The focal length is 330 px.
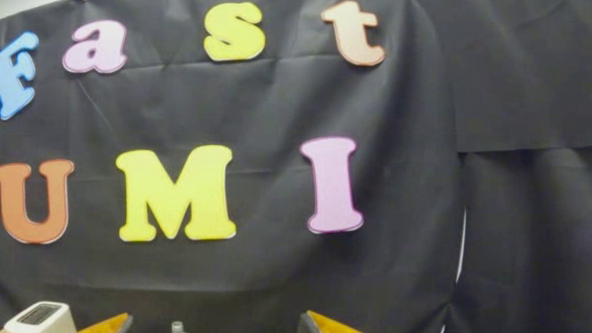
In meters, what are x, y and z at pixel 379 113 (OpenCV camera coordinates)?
(0.256, -0.179, 0.931)

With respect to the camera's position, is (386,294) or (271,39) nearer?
(386,294)

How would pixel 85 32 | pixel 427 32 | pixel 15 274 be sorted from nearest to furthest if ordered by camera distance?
1. pixel 15 274
2. pixel 85 32
3. pixel 427 32

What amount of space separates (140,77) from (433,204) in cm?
98.8

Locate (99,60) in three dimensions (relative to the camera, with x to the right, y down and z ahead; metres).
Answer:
(-0.616, -0.425, 0.867)

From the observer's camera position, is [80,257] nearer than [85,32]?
Yes

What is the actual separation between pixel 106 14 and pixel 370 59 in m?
0.955

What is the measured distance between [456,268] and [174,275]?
861 mm

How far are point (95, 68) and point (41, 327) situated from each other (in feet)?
2.980

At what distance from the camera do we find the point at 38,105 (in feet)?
2.601

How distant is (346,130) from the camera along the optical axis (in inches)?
36.35

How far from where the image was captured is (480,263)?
79.5cm

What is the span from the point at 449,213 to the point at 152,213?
2.872 ft

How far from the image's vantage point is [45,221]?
0.735 m

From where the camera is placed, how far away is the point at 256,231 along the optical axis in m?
0.841

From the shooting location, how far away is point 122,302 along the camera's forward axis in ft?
2.443

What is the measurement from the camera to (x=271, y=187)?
869mm

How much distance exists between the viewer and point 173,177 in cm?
83.7

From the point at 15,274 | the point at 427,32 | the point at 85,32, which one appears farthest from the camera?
the point at 427,32

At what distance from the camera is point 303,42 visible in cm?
99.4

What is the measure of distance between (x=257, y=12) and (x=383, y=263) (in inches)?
39.39

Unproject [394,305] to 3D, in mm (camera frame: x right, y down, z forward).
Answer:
(325, 456, 862)
